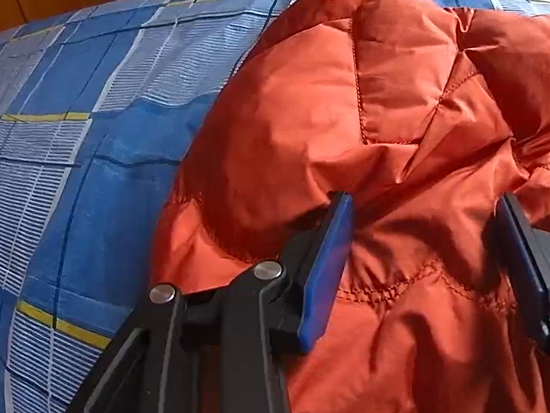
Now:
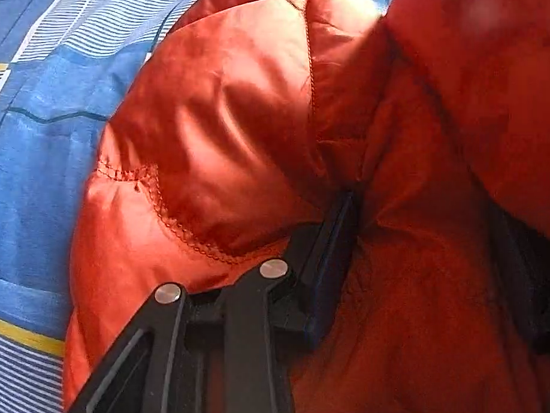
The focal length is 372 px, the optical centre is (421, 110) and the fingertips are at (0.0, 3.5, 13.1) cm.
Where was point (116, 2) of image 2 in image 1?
[186, 53]
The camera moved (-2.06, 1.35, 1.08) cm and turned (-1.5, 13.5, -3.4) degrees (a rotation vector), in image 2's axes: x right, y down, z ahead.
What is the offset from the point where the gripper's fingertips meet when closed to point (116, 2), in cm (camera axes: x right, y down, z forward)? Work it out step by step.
In image 1: (186, 53)
Lens distortion: too large to triangulate
Estimated depth ≈ 19.1 cm
Right of the camera ≈ -22.0 cm
Down from the camera ≈ -7.8 cm
Offset = (right, down, depth) - fingertips = (-22.0, -7.8, 19.1) - (0.0, 3.5, 13.1) = (-22.0, -11.3, 6.0) cm
Between the fingers? no
